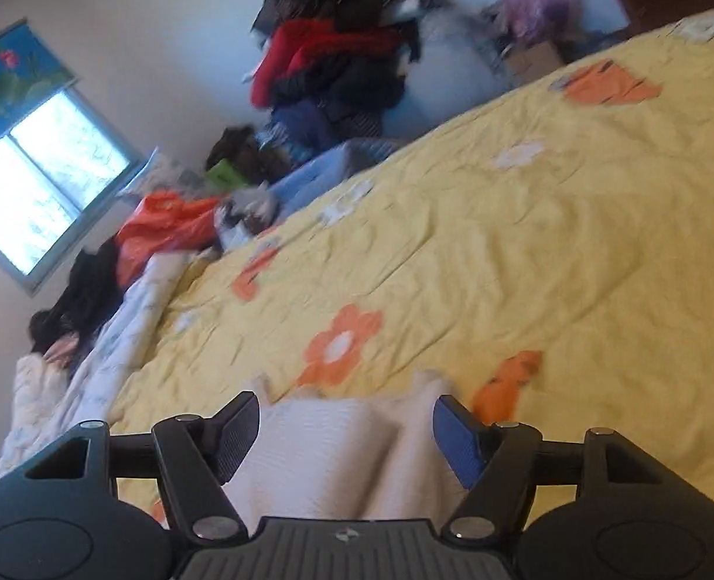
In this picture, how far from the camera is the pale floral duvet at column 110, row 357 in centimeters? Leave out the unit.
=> 75.2
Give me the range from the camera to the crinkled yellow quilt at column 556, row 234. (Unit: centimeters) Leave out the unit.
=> 30.8
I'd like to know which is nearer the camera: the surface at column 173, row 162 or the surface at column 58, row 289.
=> surface at column 58, row 289
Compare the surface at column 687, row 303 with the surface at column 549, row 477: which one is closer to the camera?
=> surface at column 549, row 477
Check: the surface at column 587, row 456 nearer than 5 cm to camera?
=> nope
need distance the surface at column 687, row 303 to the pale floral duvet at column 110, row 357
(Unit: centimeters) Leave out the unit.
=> 88.0
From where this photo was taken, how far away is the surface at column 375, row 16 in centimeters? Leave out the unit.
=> 149.1
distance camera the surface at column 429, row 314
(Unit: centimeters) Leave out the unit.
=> 35.4
